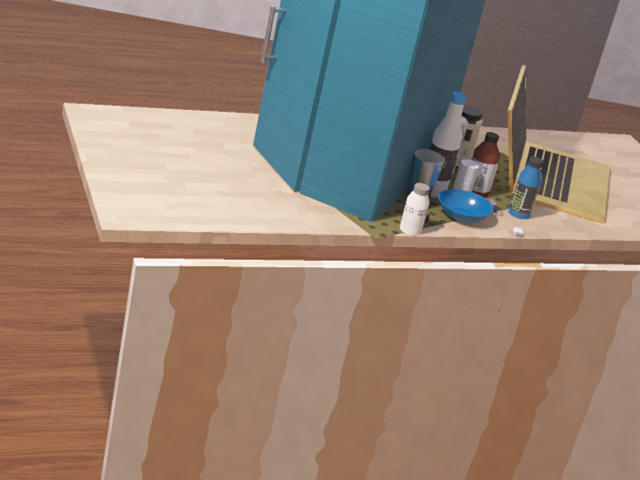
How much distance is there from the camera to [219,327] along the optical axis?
209.4 centimetres

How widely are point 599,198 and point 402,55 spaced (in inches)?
28.22

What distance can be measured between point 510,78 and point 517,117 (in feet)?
5.192

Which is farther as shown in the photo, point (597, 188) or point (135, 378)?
point (597, 188)

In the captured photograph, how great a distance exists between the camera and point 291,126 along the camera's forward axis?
101.16 inches

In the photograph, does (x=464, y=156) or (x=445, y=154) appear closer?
(x=445, y=154)

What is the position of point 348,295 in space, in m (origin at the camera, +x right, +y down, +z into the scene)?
(0.049, 0.095, 2.141)

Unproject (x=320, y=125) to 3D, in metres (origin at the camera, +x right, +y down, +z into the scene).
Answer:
(0.001, -0.230, 2.502)

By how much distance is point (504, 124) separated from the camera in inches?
175.17

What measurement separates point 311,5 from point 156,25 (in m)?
3.476

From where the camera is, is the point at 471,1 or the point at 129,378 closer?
the point at 129,378

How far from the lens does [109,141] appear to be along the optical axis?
261.7cm

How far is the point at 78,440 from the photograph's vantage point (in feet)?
10.381

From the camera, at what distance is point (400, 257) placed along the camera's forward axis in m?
4.340

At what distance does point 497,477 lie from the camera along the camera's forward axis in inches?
98.39

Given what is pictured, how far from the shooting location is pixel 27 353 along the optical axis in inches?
135.28

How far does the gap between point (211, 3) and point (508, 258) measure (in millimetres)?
2157

